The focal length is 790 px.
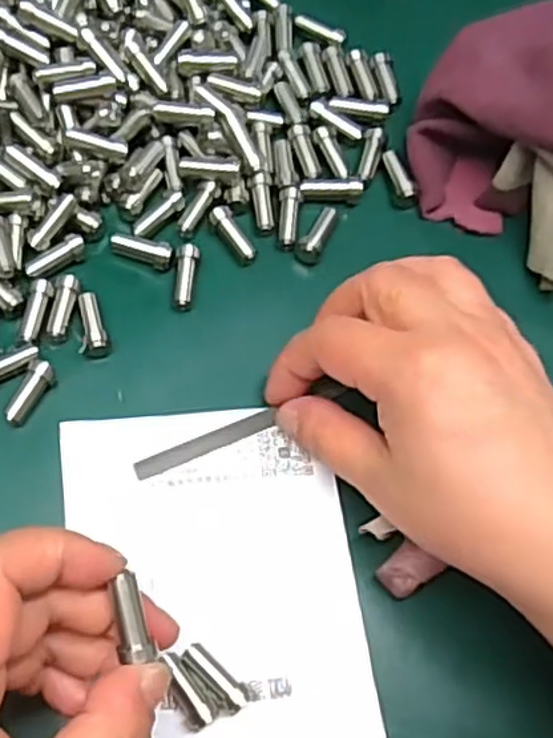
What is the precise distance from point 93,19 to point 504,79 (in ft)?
0.582

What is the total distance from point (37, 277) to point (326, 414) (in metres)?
0.132

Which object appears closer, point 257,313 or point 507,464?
point 507,464

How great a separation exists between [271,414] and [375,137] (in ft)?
0.466

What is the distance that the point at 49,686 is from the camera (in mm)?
227

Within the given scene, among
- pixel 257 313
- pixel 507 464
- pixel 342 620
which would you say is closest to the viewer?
pixel 507 464

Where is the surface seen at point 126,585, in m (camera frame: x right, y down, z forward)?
(-0.042, 0.061, 0.215)

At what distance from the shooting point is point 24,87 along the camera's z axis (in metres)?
0.339

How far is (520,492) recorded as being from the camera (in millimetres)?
244

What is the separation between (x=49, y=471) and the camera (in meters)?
0.291

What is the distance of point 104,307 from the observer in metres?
0.323

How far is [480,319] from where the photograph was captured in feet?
0.907

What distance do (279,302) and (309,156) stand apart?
0.070 metres

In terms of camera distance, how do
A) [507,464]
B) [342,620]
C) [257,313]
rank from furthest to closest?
1. [257,313]
2. [342,620]
3. [507,464]

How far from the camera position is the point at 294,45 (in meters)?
0.391

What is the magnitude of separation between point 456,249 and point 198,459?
15.2 cm

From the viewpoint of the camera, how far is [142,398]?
1.029 feet

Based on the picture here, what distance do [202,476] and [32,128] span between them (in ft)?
0.551

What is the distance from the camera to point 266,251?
0.350 metres

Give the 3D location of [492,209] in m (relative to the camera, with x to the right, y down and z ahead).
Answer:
(0.094, -0.070, 0.371)

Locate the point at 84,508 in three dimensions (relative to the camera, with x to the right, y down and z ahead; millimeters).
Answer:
(-72, 53, 287)

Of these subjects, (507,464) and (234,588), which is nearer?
(507,464)
